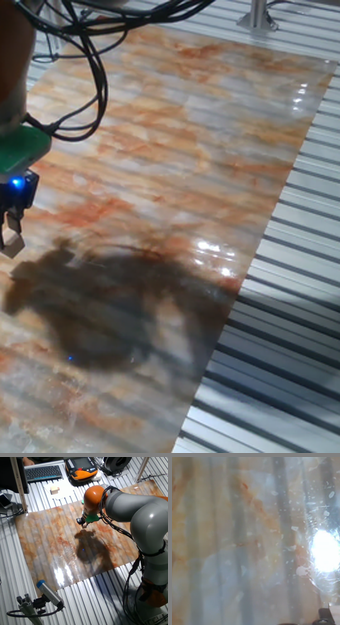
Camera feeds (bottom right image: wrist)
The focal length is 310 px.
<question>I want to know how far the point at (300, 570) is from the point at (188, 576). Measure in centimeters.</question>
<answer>Approximately 10.5 centimeters.</answer>
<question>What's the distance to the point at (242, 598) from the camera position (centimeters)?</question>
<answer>28.9 centimeters from the camera.</answer>
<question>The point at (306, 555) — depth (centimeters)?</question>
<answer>Looks like 28.3 centimeters.</answer>
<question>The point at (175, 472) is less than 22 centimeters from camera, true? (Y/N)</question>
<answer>N</answer>
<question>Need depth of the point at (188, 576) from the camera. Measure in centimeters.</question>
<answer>Depth: 30.3 centimeters.</answer>
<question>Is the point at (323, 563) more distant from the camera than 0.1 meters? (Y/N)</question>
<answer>Y</answer>
